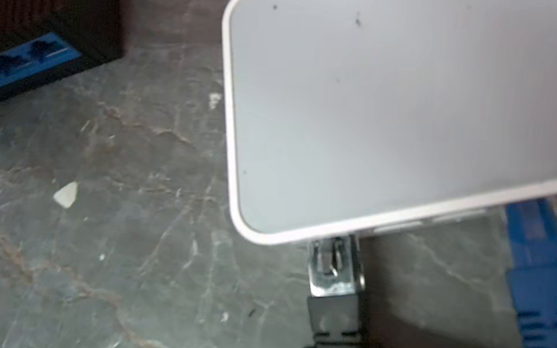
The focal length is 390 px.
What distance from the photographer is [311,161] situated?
0.094 m

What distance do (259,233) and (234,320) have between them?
0.033 metres

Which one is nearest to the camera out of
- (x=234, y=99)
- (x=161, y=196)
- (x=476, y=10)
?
(x=476, y=10)

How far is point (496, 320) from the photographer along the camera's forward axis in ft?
0.304

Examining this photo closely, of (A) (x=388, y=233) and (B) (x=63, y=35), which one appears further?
(B) (x=63, y=35)

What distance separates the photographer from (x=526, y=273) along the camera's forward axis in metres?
0.073

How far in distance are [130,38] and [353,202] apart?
121 millimetres

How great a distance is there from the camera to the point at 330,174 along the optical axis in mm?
91

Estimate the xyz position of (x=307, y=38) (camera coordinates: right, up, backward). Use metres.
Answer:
(0.008, 0.034, -0.102)

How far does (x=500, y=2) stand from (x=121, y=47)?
0.454ft

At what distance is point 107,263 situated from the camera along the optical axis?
0.446ft

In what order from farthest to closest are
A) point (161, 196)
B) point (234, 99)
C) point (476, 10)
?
point (161, 196) > point (234, 99) > point (476, 10)

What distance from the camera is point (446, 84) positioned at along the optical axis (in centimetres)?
8.3

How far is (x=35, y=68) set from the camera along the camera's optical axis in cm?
16.0

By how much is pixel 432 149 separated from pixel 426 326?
0.045 m

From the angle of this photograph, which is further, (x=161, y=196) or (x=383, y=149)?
(x=161, y=196)

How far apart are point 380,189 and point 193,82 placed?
0.289 feet

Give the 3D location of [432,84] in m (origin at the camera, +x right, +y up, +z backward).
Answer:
(0.035, 0.019, -0.084)

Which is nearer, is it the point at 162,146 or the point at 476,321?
the point at 476,321

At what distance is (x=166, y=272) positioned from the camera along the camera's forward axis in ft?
0.420

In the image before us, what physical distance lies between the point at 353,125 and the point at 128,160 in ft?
0.288

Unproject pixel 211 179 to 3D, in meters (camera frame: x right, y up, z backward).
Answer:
(-0.020, -0.001, -0.132)

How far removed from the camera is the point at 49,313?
13.8 centimetres
